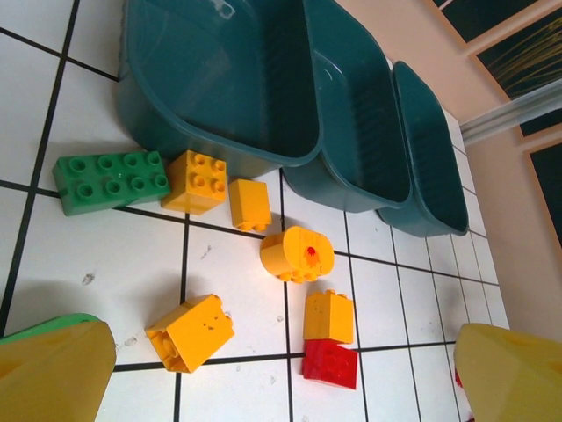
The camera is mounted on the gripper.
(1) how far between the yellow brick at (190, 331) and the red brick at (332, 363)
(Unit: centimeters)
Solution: Approx. 14.1 cm
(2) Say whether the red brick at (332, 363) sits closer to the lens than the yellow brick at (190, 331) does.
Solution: No
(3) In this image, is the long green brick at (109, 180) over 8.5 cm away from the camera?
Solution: Yes
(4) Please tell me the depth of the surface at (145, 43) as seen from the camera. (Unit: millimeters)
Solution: Approx. 281 mm
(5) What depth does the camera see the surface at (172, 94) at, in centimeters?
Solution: Approx. 28.6 cm
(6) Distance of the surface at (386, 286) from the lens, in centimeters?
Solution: Approx. 42.4 cm
